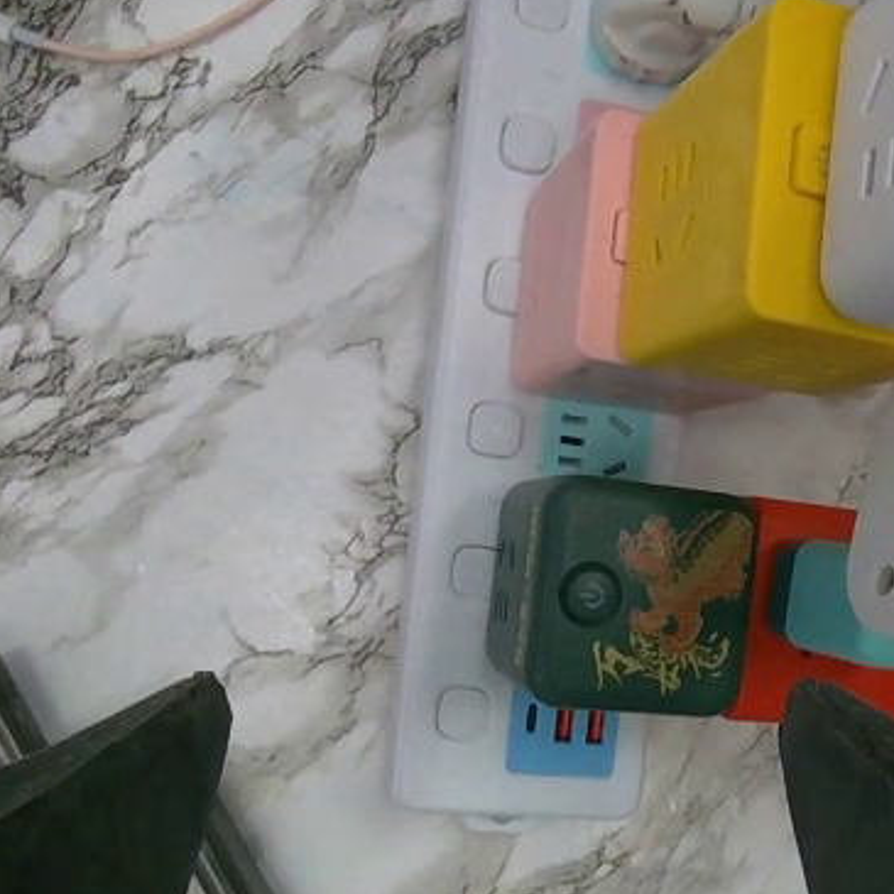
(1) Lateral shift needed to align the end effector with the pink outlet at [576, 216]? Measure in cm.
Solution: Right by 1.3 cm
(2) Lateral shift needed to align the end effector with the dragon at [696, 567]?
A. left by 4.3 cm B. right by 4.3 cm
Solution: B
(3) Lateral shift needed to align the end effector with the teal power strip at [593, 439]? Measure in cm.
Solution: Right by 2.0 cm
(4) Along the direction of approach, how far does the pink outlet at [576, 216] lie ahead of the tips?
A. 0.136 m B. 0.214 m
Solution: A
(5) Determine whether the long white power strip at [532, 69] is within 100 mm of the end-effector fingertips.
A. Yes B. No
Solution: B
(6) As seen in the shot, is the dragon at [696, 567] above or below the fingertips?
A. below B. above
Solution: B
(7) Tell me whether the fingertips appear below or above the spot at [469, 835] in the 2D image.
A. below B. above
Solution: B
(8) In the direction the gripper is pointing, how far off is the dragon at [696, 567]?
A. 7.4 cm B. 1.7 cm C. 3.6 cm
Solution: A
